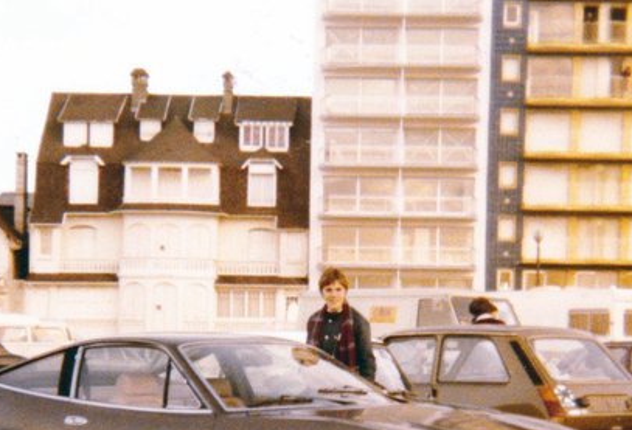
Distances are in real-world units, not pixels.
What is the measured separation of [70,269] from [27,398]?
162 feet

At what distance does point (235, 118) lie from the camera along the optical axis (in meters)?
58.7

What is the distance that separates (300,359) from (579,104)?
50432mm

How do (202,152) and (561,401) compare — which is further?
(202,152)

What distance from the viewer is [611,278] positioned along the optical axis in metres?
55.9

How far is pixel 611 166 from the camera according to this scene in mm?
56397

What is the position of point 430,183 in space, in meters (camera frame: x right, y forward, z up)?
(5.58, 55.89, 1.51)

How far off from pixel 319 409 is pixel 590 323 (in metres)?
24.2

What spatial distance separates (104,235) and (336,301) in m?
48.5

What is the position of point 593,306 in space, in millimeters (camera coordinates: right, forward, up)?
(7149, 29750, -2362)

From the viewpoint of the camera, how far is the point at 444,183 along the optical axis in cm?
5586

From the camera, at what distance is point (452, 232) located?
2194 inches

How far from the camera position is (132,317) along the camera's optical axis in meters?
54.5

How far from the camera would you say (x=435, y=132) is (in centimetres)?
5617

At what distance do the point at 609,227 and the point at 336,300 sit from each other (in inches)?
1945

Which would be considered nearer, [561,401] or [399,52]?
[561,401]

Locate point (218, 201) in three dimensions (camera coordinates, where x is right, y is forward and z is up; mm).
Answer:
(-4811, 55930, 688)

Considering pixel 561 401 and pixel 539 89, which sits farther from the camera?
pixel 539 89

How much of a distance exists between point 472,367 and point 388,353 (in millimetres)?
1155

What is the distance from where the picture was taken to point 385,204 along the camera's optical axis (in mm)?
55837

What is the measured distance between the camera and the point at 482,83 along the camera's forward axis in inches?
2219
